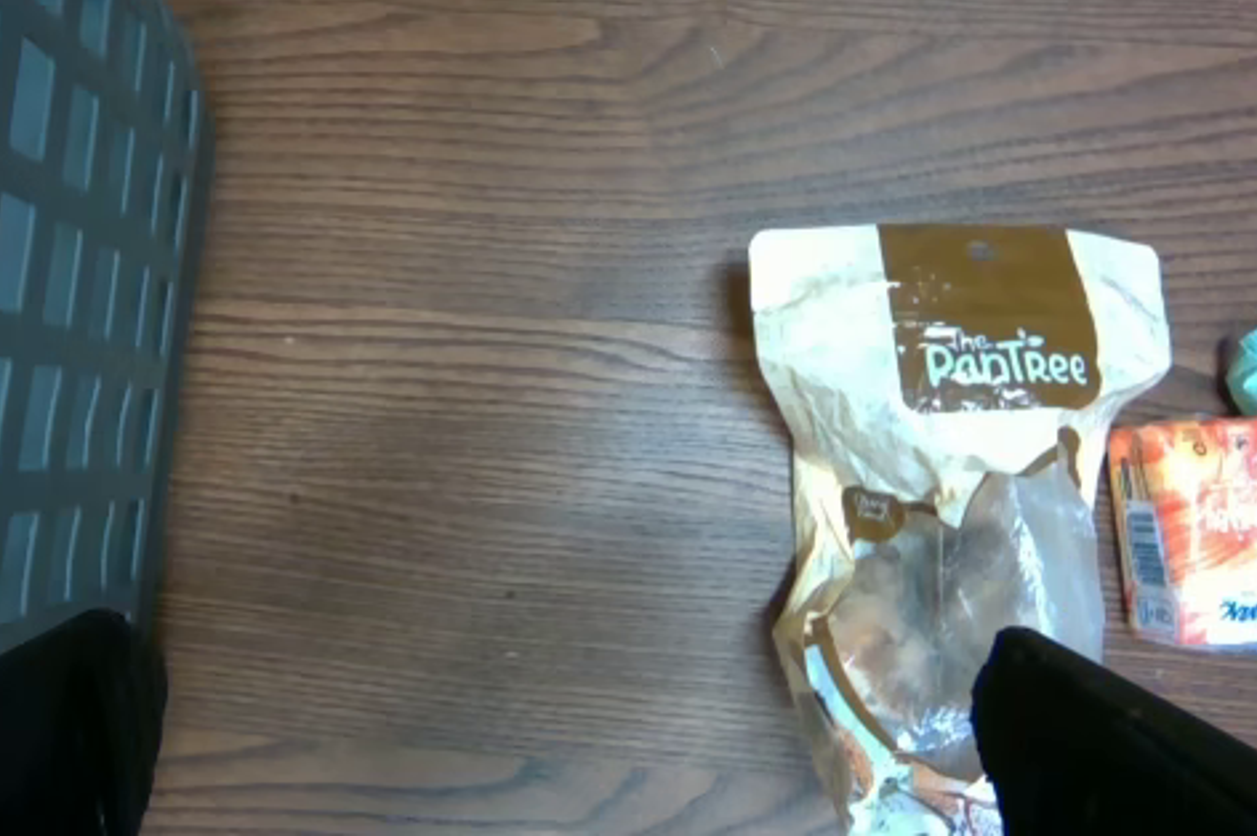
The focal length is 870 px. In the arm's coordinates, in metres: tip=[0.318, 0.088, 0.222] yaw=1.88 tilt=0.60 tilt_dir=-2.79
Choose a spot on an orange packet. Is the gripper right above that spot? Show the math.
Orange packet: at (1210, 493)
Where the gripper would land: (575, 538)
Error right in the image ≈ 0.216 m
Error up in the image ≈ 0.018 m
Image right, in the arm's axes = (cos(yaw), sin(yaw)) = (cos(1.88), sin(1.88)) = (-0.304, 0.953)
Image up, in the arm's axes = (-sin(yaw), cos(yaw)) = (-0.953, -0.304)
Move = error right × image right + error up × image up = 0.216 × (-0.304, 0.953) + 0.018 × (-0.953, -0.304) = (-0.083, 0.200) m
Target = tip + move = (0.318, 0.088) + (-0.083, 0.200) = (0.235, 0.288) m
Length of the move = √((-0.083)² + 0.200²) = 0.217 m
Lined up (within 0.02 m)? 0.217 ≥ 0.02, so no
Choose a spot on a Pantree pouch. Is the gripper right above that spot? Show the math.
Pantree pouch: at (962, 342)
Where the gripper would land: (575, 538)
Error right in the image ≈ 0.126 m
Error up in the image ≈ 0.067 m
Image right, in the arm's axes = (cos(yaw), sin(yaw)) = (cos(1.88), sin(1.88)) = (-0.304, 0.953)
Image up, in the arm's axes = (-sin(yaw), cos(yaw)) = (-0.953, -0.304)
Move = error right × image right + error up × image up = 0.126 × (-0.304, 0.953) + 0.067 × (-0.953, -0.304) = (-0.102, 0.100) m
Target = tip + move = (0.318, 0.088) + (-0.102, 0.100) = (0.216, 0.188) m
Length of the move = √((-0.102)² + 0.100²) = 0.143 m
Lined up (within 0.02 m)? 0.143 ≥ 0.02, so no
